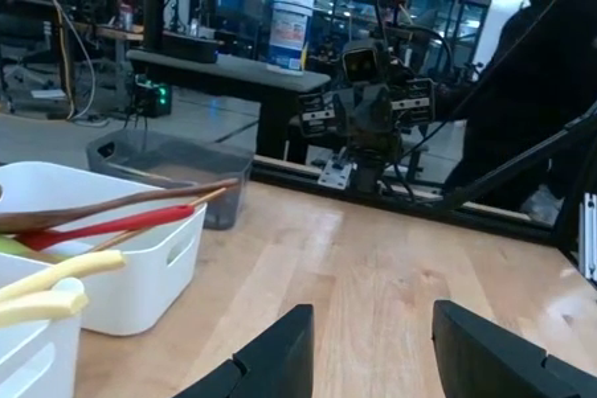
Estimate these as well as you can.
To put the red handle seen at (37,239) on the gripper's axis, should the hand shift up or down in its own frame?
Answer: down
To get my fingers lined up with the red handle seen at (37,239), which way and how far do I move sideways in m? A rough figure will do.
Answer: left 0.27
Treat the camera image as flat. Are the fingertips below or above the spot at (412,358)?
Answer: above
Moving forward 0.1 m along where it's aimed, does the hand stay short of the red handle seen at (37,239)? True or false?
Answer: true
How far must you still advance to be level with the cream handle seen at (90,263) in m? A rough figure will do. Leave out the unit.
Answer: 0.15
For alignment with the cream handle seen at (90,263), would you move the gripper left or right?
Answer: left
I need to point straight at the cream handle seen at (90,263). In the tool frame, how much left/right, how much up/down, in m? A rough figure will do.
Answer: left 0.16, down 0.05
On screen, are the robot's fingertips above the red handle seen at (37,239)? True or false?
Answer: false
